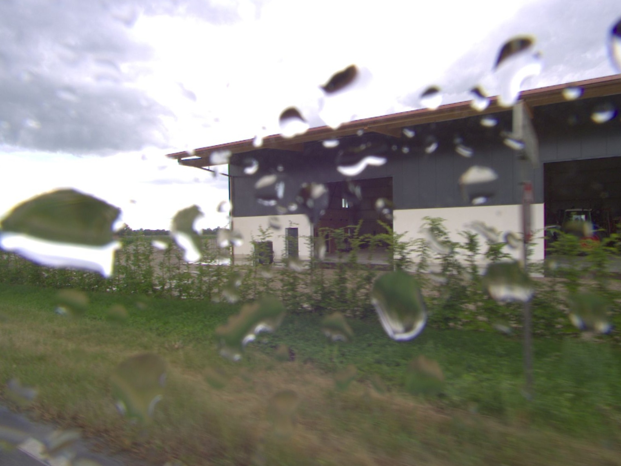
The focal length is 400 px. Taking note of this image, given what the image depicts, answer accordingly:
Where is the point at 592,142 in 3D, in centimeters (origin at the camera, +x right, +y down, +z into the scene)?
(1344, -415, 1892)

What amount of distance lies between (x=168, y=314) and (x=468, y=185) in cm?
1803

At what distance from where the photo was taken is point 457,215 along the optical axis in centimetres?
2232

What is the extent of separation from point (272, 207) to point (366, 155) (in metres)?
7.98

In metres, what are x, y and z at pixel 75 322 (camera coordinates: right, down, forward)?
(-4.92, 1.80, 8.45)

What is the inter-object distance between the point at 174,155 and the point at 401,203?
1546 centimetres

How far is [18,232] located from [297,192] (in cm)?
1649

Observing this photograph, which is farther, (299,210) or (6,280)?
(299,210)

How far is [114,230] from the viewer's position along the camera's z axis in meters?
12.3

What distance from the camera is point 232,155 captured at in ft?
103

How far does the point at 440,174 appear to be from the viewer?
2276 centimetres

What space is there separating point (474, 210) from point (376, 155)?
6.75 meters

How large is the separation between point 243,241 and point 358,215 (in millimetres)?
22084

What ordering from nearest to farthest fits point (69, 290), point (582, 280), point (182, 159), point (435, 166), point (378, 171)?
point (582, 280), point (69, 290), point (435, 166), point (378, 171), point (182, 159)

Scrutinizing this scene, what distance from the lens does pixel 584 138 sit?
19.1 metres

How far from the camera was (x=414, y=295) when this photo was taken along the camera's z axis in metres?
6.92

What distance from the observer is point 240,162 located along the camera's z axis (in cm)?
3097

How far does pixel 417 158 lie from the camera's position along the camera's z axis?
23.5m

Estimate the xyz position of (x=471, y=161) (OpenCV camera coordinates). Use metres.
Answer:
(8.83, -3.74, 21.90)

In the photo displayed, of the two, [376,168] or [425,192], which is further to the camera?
[376,168]

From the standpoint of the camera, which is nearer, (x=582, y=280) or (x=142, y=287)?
(x=582, y=280)

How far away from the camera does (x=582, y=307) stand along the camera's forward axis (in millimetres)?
5665

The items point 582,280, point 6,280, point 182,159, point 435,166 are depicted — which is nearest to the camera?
point 582,280
